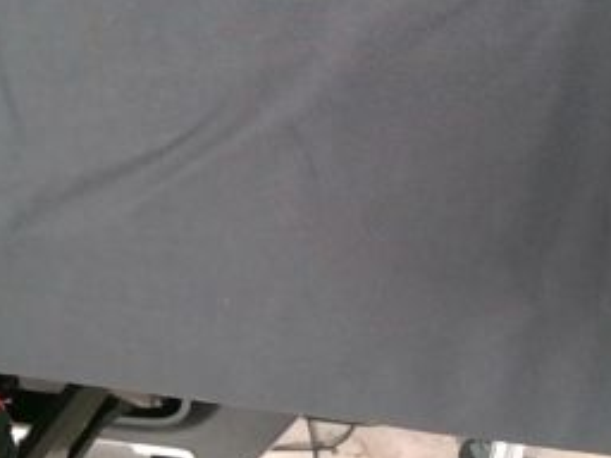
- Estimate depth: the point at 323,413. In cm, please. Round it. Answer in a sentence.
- From the lens, the point at 323,413 is about 28 cm away.
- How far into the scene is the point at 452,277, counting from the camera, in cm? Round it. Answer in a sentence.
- The camera sees the point at 452,277 at a depth of 25 cm.
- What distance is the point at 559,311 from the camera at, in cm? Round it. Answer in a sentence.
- Seen from the camera, the point at 559,311 lies at a depth of 25 cm.
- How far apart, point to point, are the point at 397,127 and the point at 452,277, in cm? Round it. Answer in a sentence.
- distance from the point at 397,127 to the point at 452,277 is roughly 5 cm
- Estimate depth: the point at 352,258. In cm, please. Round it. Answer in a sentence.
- The depth at the point at 352,258 is 25 cm.
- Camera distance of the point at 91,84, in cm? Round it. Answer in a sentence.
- The camera is separated from the point at 91,84 by 24 cm.
